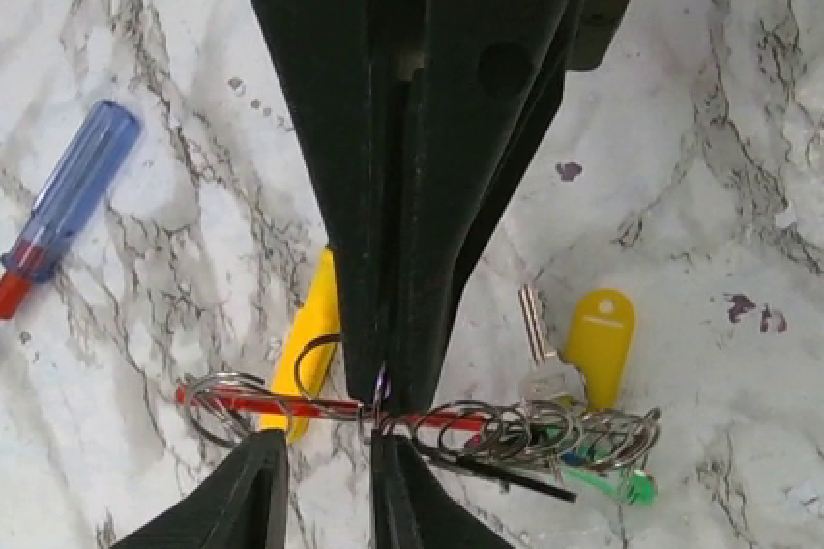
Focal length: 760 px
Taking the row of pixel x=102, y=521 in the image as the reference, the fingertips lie above it.
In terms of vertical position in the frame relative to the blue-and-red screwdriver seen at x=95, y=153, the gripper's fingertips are further down.
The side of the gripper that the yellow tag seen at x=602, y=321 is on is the right.
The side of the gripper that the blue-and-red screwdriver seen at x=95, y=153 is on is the left.
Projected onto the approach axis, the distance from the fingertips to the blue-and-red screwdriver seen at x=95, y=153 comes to 0.227 m.
